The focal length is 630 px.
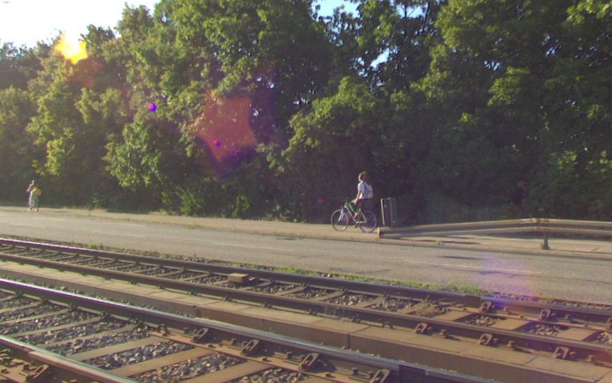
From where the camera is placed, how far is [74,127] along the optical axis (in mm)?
40432

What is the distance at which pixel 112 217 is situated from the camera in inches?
1426

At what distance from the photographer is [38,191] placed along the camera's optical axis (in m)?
43.6

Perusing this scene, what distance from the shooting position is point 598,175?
18.7 m

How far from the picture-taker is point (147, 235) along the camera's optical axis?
25.5 m

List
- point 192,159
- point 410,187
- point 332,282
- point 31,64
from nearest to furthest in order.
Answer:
1. point 332,282
2. point 410,187
3. point 192,159
4. point 31,64

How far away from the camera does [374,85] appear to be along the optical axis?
2447cm

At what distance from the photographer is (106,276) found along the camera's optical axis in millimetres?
11764

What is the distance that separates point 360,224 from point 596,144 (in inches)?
296

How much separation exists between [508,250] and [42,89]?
124ft

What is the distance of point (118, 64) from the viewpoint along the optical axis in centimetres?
3983

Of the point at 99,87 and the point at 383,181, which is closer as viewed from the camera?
the point at 383,181

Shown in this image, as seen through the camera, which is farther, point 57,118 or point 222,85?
point 57,118

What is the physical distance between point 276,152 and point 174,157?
9.04 meters

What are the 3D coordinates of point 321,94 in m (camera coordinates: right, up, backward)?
(0.68, 4.36, -29.30)

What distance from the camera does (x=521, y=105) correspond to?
20.2 m

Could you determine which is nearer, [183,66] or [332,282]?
[332,282]

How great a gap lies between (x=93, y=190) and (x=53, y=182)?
3.11 m

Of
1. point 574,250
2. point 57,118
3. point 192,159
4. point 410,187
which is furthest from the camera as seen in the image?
point 57,118

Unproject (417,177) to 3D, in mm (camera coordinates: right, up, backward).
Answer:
(3867, 491, -22183)

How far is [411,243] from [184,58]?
1853 cm

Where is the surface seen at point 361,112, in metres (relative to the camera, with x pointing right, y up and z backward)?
(1.90, 2.68, -22.01)

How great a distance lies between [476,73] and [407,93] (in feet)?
9.23
